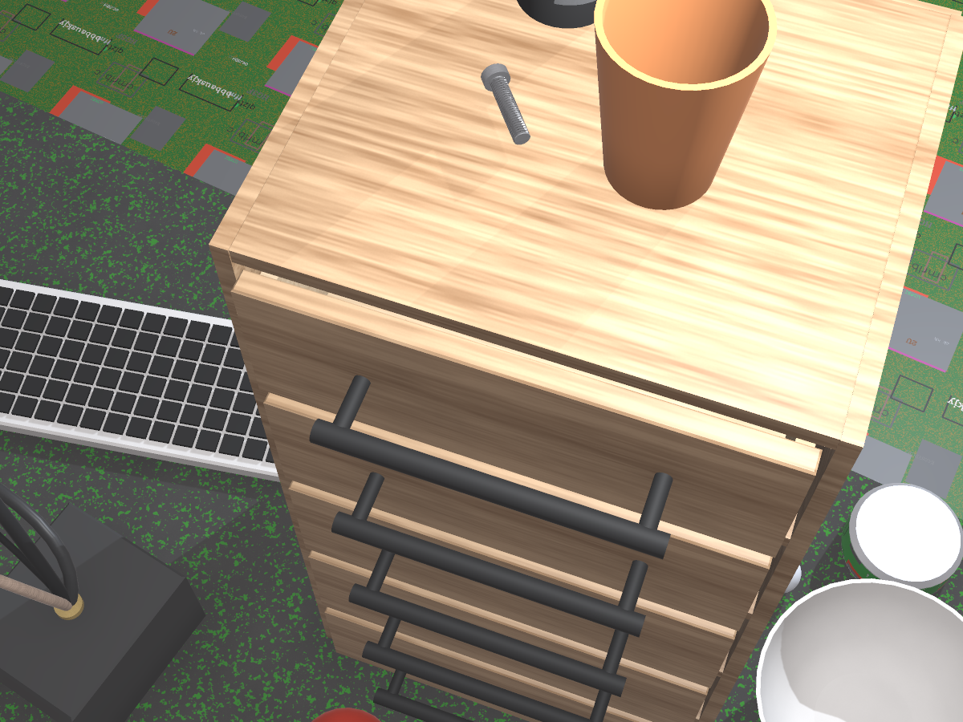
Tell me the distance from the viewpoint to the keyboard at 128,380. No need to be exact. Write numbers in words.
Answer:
One hundred eleven centimetres.
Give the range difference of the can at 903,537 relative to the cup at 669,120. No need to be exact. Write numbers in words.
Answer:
Fifty centimetres.
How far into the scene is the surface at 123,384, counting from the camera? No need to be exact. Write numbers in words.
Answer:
One hundred eleven centimetres.
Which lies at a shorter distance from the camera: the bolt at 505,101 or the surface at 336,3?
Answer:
The bolt at 505,101.
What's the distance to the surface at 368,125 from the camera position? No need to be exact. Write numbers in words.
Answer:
Sixty-one centimetres.
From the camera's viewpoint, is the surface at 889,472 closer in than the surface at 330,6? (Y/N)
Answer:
Y.
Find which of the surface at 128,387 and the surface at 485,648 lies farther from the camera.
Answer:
The surface at 128,387.
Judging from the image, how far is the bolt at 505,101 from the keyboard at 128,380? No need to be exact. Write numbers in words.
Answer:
Sixty centimetres.
